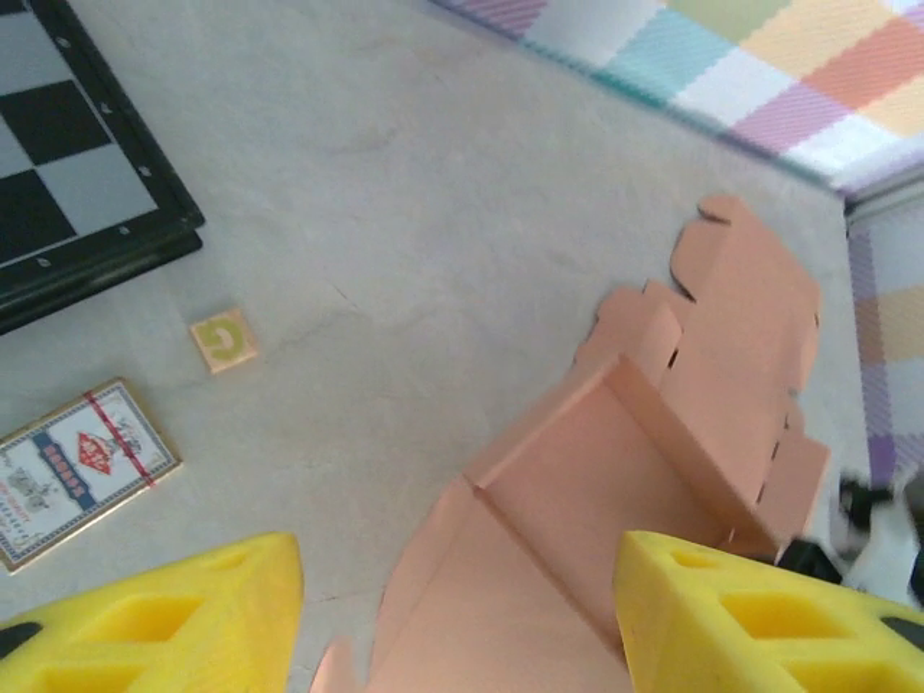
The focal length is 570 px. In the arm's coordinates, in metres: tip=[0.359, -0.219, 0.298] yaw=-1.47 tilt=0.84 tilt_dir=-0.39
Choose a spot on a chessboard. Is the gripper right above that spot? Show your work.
Chessboard: pixel (72, 145)
Spot straight below the gripper: (235, 519)
Offset right in the image ≈ -0.103 m
Offset up in the image ≈ 0.191 m
Image right, in the arm's axes = (cos(yaw), sin(yaw)) = (cos(-1.47), sin(-1.47)) = (0.101, -0.995)
Image up, in the arm's axes = (-sin(yaw), cos(yaw)) = (0.995, 0.101)
Move = offset right * image right + offset up * image up = -0.103 * (0.101, -0.995) + 0.191 * (0.995, 0.101) = (0.180, 0.122) m
Target = tip + move = (0.359, -0.219) + (0.180, 0.122) = (0.539, -0.097) m
Length of the move = sqrt(0.180^2 + 0.122^2) = 0.217 m
Lined up (within 0.02 m)? 0.217 >= 0.02, so no
